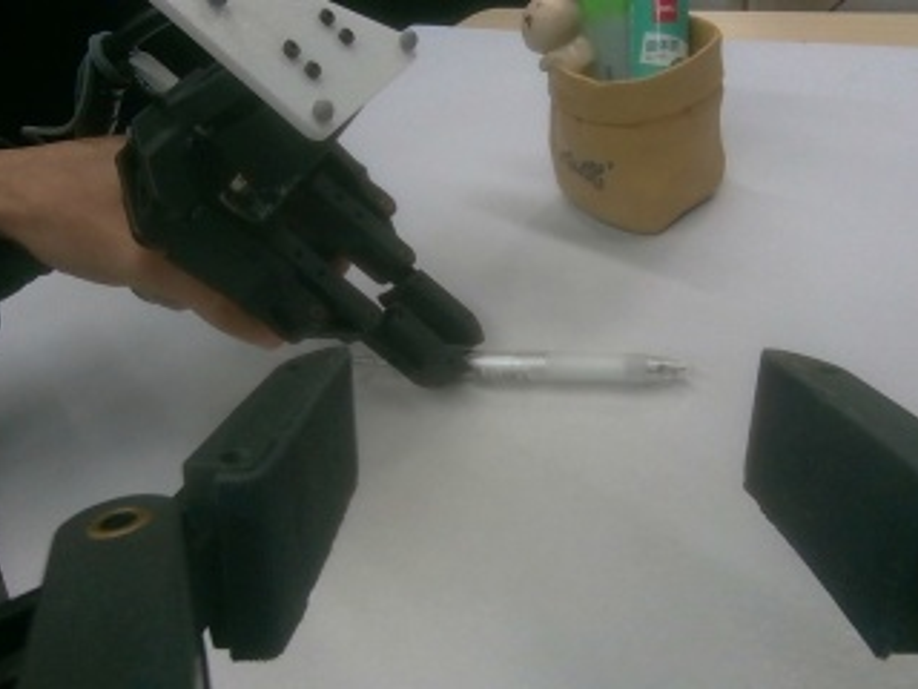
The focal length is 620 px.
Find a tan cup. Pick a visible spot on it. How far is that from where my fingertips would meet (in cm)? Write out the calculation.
Where the fingertips would meet: pixel (544, 393), depth ≈ 11.2 cm
Tan cup: pixel (638, 150), depth ≈ 26.5 cm
Ahead = object depth - fingertip depth = 26.5 - 11.2 = 15.3 cm
Right of the fingertips ≈ 5.3 cm
Down from the fingertips ≈ -9.2 cm
Distance = √(ahead² + right² + down²) = √(15.3² + 5.3² + (-9.2)²) = 18.6 cm
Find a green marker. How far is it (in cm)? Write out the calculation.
Location: (655, 35)
Opposite edges: (632, 38), (687, 38)
Size in the image = 687 - 632 = 55 px
True size ≈ 2.3 cm
Distance = focal length × true size / size in the image = 620 × 2.3 / 55 = 25.9 cm
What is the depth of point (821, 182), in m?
0.292
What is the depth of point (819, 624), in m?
0.165
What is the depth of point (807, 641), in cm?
16.3
